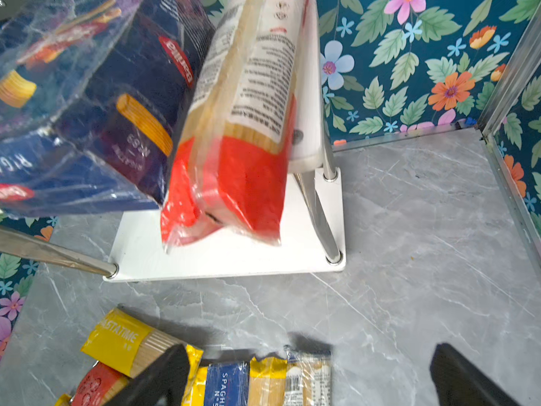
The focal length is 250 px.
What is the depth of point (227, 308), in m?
0.503
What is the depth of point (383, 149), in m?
0.584
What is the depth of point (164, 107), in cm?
16.9
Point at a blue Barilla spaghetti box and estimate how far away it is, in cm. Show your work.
Position in the image: (227, 379)
Endpoints: (204, 400), (246, 405)
Apparent size = √((246 − 204)² + (405 − 400)²) = 42 px
Actual size ≈ 7.2 cm
Distance from the camera = focal length × actual size / apparent size = 250 × 7.2 / 42 = 42.9 cm
